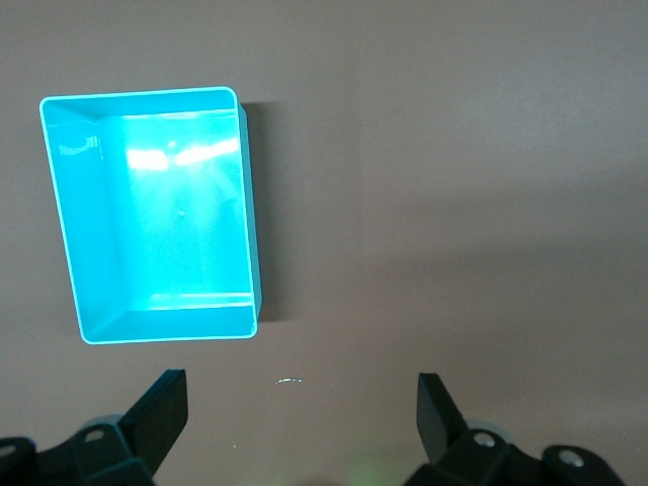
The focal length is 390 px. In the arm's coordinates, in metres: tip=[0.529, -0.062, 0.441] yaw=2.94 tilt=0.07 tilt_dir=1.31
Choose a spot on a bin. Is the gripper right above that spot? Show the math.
Bin: pixel (142, 96)
Where the gripper would land: (321, 243)
Offset right in the image: about -0.210 m
Offset up in the image: about 0.200 m
Image right, in the arm's axes = (cos(yaw), sin(yaw)) = (cos(2.94), sin(2.94)) = (-0.980, 0.200)
Image up, in the arm's axes = (-sin(yaw), cos(yaw)) = (-0.200, -0.980)
Move = offset right * image right + offset up * image up = -0.210 * (-0.980, 0.200) + 0.200 * (-0.200, -0.980) = (0.166, -0.238) m
Target = tip + move = (0.529, -0.062) + (0.166, -0.238) = (0.695, -0.300) m
Length of the move = sqrt(0.166^2 + (-0.238)^2) = 0.290 m
Lined up (within 0.02 m)? 0.290 >= 0.02, so no
